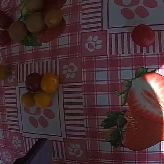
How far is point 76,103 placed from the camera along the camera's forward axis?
0.666ft

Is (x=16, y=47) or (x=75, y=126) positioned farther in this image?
(x=16, y=47)

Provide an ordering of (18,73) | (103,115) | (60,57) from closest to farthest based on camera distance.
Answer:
1. (103,115)
2. (60,57)
3. (18,73)

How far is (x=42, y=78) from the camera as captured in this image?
202 millimetres

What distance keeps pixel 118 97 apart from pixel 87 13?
105 millimetres

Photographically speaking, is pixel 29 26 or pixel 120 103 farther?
pixel 29 26

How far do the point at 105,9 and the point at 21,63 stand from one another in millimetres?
132

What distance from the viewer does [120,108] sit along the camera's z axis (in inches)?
7.25

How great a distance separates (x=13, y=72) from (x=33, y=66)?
38 millimetres

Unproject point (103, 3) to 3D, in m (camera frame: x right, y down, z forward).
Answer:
(0.022, -0.093, 0.192)

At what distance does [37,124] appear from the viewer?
225mm

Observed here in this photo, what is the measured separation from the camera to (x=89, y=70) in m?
0.197

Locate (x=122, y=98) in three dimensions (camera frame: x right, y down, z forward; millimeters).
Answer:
(43, 17, 183)

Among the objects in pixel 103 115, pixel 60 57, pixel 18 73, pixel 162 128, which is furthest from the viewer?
pixel 18 73

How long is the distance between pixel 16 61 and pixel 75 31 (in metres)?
0.097

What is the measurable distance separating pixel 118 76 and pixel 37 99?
0.098 m

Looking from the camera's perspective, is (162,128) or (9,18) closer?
(162,128)

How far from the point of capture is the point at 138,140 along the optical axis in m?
0.175

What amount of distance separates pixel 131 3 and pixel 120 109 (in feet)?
0.398

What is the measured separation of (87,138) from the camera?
7.76 inches

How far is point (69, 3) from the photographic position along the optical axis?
8.26 inches

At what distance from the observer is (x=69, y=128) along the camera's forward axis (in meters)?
0.206

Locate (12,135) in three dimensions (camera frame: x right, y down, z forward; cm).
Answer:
(-10.8, 7.7, 24.3)
